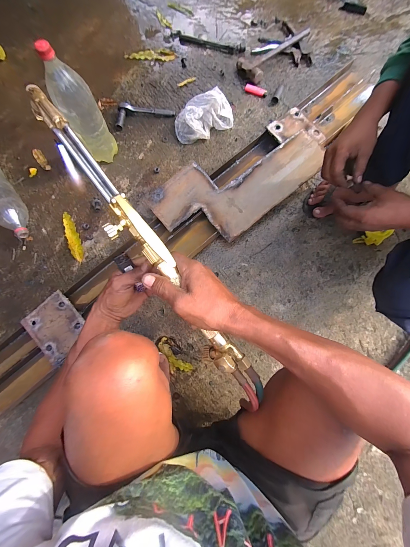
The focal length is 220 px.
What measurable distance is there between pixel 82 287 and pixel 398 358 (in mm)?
901

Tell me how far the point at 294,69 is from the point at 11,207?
1005mm

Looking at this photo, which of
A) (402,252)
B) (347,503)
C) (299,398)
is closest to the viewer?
(299,398)

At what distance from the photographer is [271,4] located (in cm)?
79.7

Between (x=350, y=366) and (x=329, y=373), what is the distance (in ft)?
0.077

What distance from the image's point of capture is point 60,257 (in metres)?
0.664

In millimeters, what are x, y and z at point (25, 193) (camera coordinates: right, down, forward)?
(-578, -256, 700)

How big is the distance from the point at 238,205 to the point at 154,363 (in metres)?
0.481

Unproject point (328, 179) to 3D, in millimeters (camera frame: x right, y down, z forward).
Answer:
(267, -204, 469)

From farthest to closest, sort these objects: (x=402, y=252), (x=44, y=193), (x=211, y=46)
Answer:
(x=211, y=46)
(x=44, y=193)
(x=402, y=252)

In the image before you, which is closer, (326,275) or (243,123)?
(326,275)

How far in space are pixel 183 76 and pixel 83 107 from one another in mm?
432

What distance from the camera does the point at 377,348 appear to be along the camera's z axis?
59.5 centimetres

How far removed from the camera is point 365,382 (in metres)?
0.226

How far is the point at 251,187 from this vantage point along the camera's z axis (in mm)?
610

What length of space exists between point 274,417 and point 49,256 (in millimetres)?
722

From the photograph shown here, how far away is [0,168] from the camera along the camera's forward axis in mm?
697

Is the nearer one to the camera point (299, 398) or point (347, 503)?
point (299, 398)

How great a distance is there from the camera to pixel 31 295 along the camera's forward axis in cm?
64.2

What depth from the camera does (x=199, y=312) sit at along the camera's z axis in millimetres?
263

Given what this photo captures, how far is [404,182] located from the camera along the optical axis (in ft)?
2.073

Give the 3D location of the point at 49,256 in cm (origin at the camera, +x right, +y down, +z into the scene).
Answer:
(-47.4, -5.3, 66.4)

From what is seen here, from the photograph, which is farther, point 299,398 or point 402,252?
point 402,252
